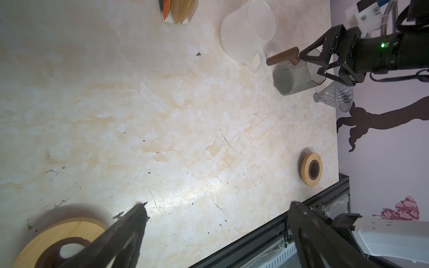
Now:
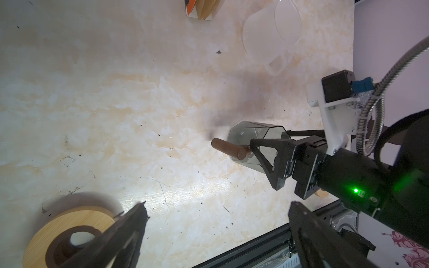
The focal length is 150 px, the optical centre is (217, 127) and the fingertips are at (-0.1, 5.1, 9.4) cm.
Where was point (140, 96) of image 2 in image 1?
[122, 103]
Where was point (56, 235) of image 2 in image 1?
[44, 249]
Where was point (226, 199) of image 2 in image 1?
[217, 197]
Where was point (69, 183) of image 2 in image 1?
[54, 196]
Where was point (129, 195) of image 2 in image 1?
[117, 202]
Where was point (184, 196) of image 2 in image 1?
[174, 198]
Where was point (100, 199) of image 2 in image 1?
[88, 210]
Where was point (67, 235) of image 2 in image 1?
[55, 248]
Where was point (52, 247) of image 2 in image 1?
[41, 262]
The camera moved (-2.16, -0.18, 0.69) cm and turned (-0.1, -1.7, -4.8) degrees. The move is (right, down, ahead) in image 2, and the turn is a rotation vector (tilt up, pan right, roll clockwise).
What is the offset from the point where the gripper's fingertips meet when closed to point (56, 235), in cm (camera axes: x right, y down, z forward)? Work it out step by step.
Match in image 1: (44, 249)
Lens distortion: small
Without the rotation = (44, 249) rotated by (0.1, 1.7, 4.8) degrees = (45, 230)
Shift in x = 45 − 56 = -11 px
Pixels from centre = 45 − 217 = -172 px
Depth = (focal length × move right − pixels from centre × move ahead) / shift = (150 × (-2.16) − (-172) × 0.69) / (-11) = (-324 − (-118.68)) / (-11) = -205.32 / (-11) = 18.7 cm
Right of the camera ≈ -20.0 cm
Down from the camera ≈ 12.6 cm
From the fingertips = (right, down, depth) − fingertips = (-20.0, 12.6, 18.7) − (-0.1, 5.1, 9.4) = (-19.9, 7.5, 9.3) cm
Between the fingers? no
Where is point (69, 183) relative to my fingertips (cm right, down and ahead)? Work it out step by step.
Match in image 1: (54, 196)
Lens distortion: small
Without the rotation = (54, 196) rotated by (0.1, 1.7, 4.8) degrees = (59, 180)
Shift in x = 59 − 69 = -10 px
Pixels from centre = 59 − 217 = -158 px
Depth = (focal length × move right − pixels from centre × move ahead) / shift = (150 × (-2.16) − (-158) × 0.69) / (-10) = (-324 − (-109.02)) / (-10) = -214.98 / (-10) = 21.5 cm
Right of the camera ≈ -21.2 cm
Down from the camera ≈ 7.5 cm
From the fingertips = (right, down, depth) − fingertips = (-21.2, 7.5, 21.5) − (-0.1, 5.1, 9.4) = (-21.1, 2.4, 12.1) cm
Between the fingers? no
